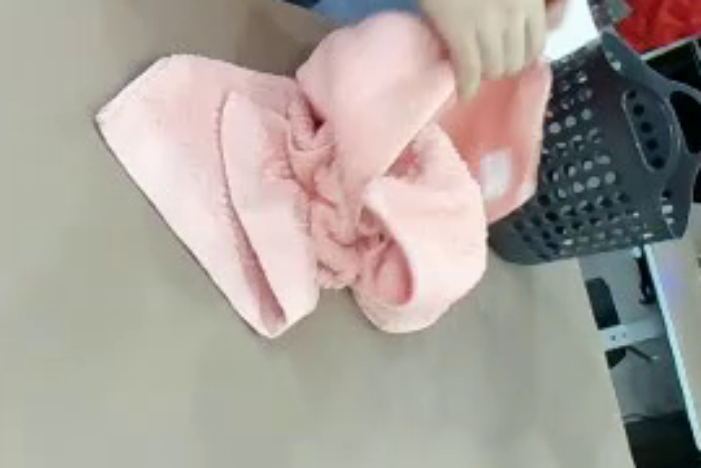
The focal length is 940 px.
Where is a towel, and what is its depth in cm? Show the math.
Position in the image: (354, 178)
Endpoints: (314, 50), (366, 315)
Size in pixels = √((366 − 314)² + (315 − 50)²) = 270 px
Physical size ≈ 22.1 cm
Distance from the camera = focal length × physical size ÷ size in pixels = 940 × 22.1 ÷ 270 = 76.9 cm
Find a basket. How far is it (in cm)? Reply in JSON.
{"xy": [619, 165], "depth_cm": 90.6}
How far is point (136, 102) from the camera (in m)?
0.61
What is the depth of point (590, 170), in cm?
92.5
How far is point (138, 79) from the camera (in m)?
0.62
